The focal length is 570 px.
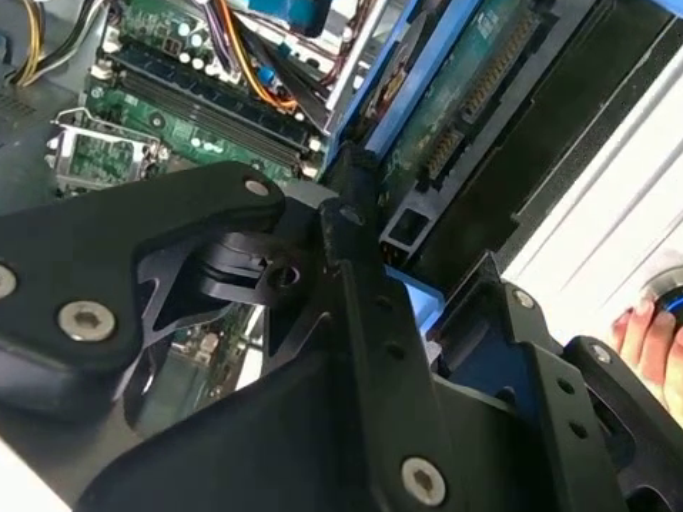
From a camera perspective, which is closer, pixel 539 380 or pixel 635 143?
pixel 539 380

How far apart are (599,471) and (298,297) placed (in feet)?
0.191

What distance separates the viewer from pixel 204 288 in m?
0.103

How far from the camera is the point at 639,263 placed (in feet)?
1.474

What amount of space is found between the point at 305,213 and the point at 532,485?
0.211 feet

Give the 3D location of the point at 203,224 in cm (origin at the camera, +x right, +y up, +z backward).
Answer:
(-2.2, 0.5, -9.3)

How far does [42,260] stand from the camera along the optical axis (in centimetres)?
7.2

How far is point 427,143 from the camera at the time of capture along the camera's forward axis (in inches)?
4.76

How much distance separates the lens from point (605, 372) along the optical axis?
0.358ft

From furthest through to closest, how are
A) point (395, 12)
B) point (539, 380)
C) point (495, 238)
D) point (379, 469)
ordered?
point (395, 12) → point (495, 238) → point (539, 380) → point (379, 469)

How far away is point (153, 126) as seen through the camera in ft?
1.319

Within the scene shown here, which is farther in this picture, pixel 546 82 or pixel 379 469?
pixel 546 82

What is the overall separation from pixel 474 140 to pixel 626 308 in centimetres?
42.9

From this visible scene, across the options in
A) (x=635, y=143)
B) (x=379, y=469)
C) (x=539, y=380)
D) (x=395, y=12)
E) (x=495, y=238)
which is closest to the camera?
(x=379, y=469)

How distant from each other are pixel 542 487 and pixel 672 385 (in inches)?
16.30

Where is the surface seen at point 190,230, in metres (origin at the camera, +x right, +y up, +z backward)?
(-0.024, 0.004, -0.091)

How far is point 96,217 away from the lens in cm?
8.2

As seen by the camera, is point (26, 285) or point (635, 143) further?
point (635, 143)

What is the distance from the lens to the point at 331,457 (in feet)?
0.230

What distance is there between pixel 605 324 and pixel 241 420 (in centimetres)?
48.5

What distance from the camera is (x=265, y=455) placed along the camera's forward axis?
67 millimetres

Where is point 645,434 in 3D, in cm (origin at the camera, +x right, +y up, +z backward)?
(5.4, -3.2, -9.9)
